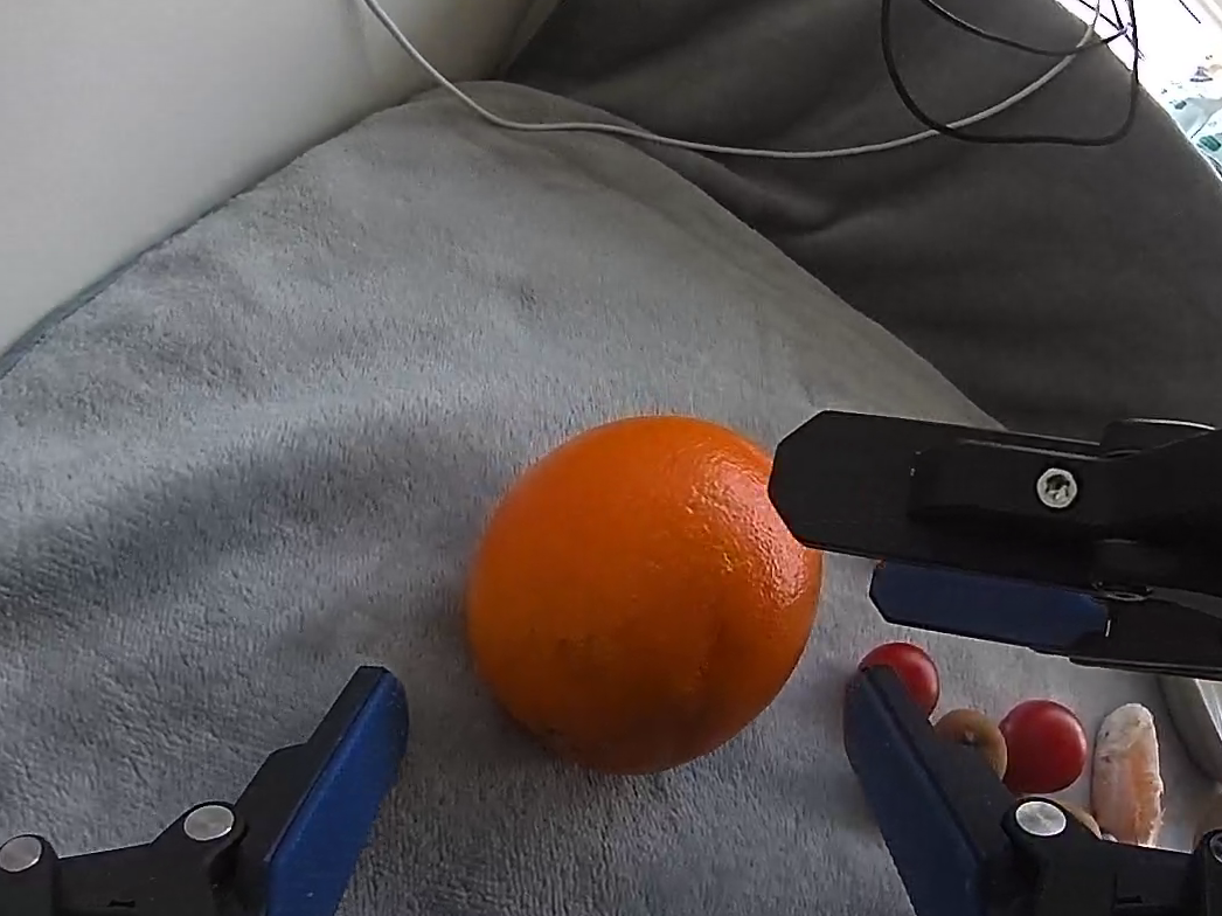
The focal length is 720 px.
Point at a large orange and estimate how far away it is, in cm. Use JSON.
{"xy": [639, 587], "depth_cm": 11.0}
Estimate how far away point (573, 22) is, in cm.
30.5
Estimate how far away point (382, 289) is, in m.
0.184
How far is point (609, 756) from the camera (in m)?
0.120
